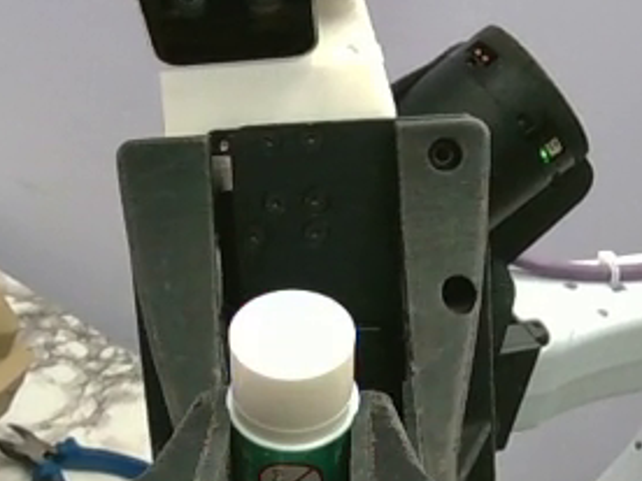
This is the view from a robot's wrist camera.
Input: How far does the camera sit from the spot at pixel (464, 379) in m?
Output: 0.191
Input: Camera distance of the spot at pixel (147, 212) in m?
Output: 0.208
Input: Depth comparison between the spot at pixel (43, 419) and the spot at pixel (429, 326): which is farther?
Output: spot at pixel (43, 419)
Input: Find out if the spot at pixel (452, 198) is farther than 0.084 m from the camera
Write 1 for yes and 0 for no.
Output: 1
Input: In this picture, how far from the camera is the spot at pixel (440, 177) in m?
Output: 0.208
